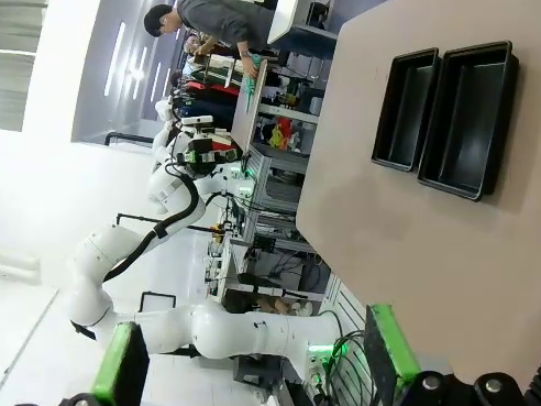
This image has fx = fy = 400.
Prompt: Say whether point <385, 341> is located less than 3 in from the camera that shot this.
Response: Nope.

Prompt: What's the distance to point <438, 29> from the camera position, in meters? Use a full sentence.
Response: In camera coordinates, point <438, 29> has a depth of 0.566 m.

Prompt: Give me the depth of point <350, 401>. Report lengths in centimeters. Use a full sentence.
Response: From where the picture was taken, point <350, 401> is about 89.9 cm away.

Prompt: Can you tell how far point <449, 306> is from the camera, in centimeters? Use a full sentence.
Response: Point <449, 306> lies at roughly 45.1 cm from the camera.

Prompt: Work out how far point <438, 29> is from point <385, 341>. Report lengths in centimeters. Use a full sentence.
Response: The straight-line distance between point <438, 29> and point <385, 341> is 60.3 cm.

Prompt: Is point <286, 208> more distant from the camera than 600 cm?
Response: Nope.

